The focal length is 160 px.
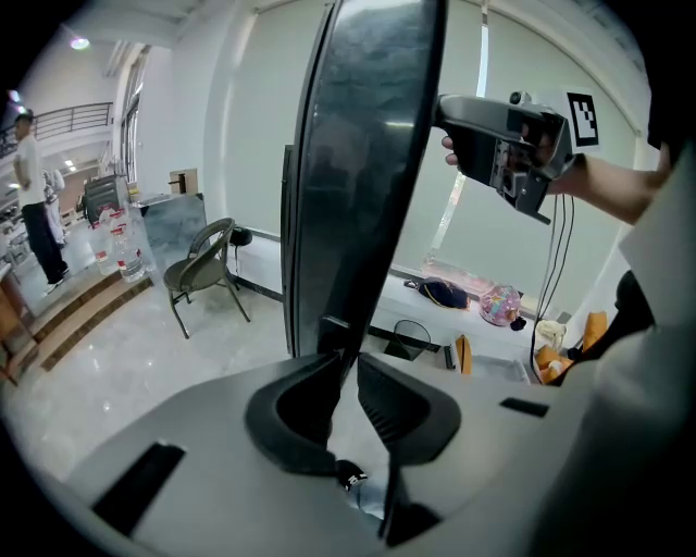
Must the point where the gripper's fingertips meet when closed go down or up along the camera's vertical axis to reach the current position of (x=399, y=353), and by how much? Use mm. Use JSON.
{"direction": "down", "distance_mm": 424}

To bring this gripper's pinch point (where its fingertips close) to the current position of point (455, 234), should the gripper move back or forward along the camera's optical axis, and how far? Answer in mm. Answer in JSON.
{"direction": "forward", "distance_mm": 754}

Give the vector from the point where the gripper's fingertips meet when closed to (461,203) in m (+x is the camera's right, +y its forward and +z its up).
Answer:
(0.631, 0.663, 0.458)

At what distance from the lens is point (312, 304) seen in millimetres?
101

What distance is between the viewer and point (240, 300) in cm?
116.8

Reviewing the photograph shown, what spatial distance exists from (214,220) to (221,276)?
69.5 centimetres

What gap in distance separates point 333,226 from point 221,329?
1285 millimetres

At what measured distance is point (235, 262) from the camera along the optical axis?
1.186m

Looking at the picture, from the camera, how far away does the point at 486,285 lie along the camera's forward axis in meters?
0.960

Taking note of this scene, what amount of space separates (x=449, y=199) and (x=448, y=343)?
2.947ft

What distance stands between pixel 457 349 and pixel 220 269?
4.891ft

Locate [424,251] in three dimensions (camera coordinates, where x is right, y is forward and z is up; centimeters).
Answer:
(48.2, 97.1, 15.0)

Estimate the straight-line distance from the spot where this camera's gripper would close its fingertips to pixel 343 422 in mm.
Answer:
880

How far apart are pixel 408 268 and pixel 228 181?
1.577m

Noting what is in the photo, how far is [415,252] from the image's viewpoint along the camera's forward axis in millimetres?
989

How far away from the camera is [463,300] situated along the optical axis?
91.6 cm

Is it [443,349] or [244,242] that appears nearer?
[443,349]

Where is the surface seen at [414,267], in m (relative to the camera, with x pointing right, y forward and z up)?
(0.441, 1.037, 0.057)

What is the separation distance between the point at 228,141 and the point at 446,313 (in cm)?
200.6

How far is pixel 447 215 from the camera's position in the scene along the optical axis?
0.832 m

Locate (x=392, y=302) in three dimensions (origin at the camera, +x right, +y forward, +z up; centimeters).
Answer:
(25.5, 92.5, -15.8)

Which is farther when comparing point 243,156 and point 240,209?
point 240,209

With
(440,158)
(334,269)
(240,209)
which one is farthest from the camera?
(240,209)

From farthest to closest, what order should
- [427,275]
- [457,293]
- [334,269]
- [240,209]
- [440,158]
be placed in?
[240,209] > [427,275] > [457,293] > [440,158] > [334,269]

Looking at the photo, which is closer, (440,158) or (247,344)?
(440,158)

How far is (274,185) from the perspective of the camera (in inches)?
40.10

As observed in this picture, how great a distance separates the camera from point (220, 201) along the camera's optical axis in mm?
1129
